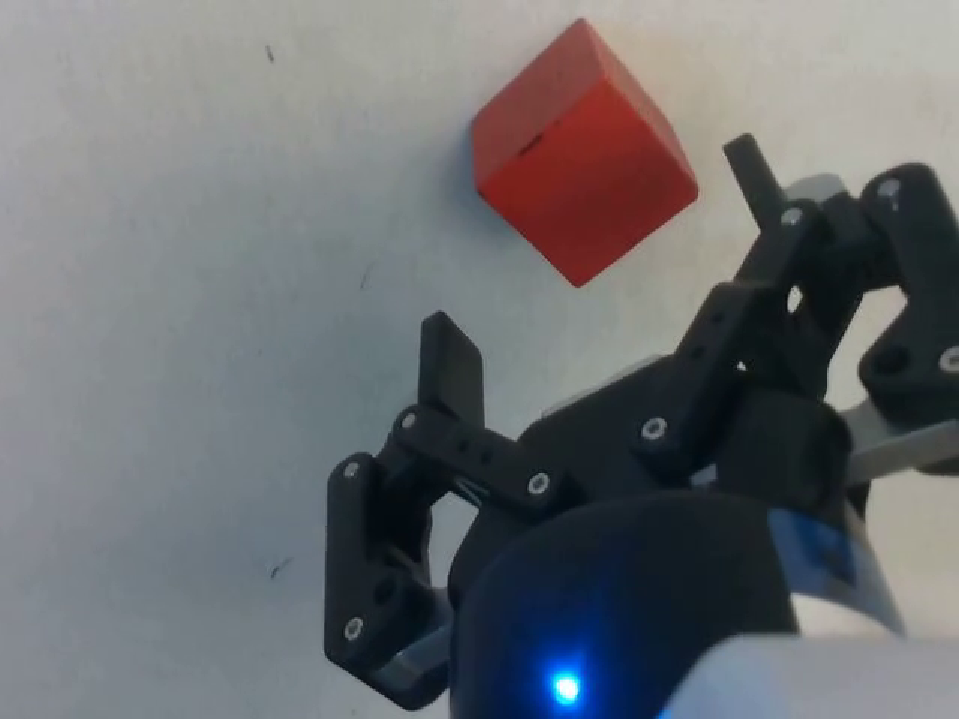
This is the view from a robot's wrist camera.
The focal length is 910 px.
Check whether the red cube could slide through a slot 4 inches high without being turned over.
yes

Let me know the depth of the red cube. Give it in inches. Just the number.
10.2

